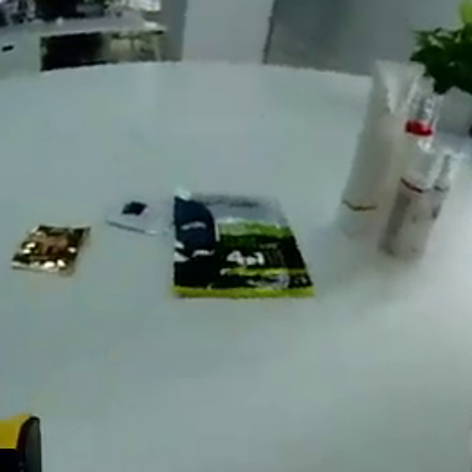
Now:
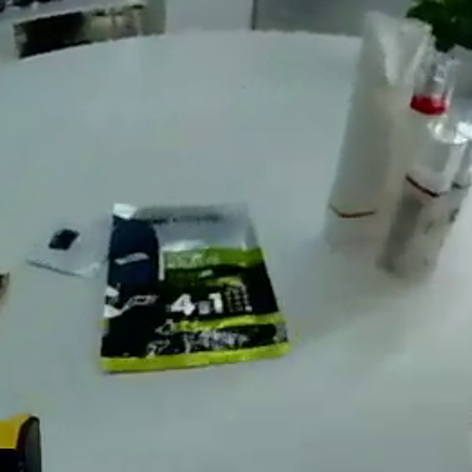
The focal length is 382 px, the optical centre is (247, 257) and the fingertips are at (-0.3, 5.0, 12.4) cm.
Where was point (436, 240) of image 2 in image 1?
[422, 231]
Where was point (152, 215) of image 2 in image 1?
[205, 199]
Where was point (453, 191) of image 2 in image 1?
[434, 191]
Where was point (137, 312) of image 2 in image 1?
[201, 259]
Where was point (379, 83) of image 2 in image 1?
[382, 112]
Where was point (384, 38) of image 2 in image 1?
[388, 79]
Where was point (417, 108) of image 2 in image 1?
[410, 131]
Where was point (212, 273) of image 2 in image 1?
[255, 240]
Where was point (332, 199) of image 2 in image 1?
[345, 195]
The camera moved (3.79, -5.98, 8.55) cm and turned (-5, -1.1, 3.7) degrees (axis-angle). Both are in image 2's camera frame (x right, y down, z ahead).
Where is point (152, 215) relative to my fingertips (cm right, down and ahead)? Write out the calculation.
Same point in image 1: (205, 199)
Lens distortion: small
Without the rotation = (205, 199) rotated by (5, 1.1, -3.7) degrees = (207, 167)
Disparity in x = 207 − 152 = 55 px
Pixels from centre = 207 − 247 = -40 px
Depth = (focal length × move right − pixels from centre × move ahead) ÷ disparity = (382 × 3.79 − (-40) × 8.55) ÷ 55 = (1447.78 − (-342)) ÷ 55 = 1789.78 ÷ 55 = 32.5 cm
Right of the camera ≈ -8.3 cm
Down from the camera ≈ -3.7 cm
Offset = (right, down, depth) − fingertips = (-8.3, -3.7, 32.5) − (-0.3, 5.0, 12.4) = (-8.0, -8.7, 20.1) cm
Between the fingers? no
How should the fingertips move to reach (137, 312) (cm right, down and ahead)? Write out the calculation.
Same point in image 1: (201, 259)
Lens distortion: small
Without the rotation = (201, 259) rotated by (5, 1.1, -3.7) degrees = (207, 228)
Disparity in y = 228 − 312 = -84 px
Pixels from centre = 228 − 257 = -29 px
Depth = (focal length × move down − pixels from centre × move ahead) ÷ disparity = (382 × (-5.98) − (-29) × 8.55) ÷ (-84) = (-2284.36 − (-247.95)) ÷ (-84) = -2036.41 ÷ (-84) = 24.2 cm
Right of the camera ≈ -7.2 cm
Down from the camera ≈ 3.6 cm
Offset = (right, down, depth) − fingertips = (-7.2, 3.6, 24.2) − (-0.3, 5.0, 12.4) = (-6.9, -1.4, 11.8) cm
Between the fingers? no
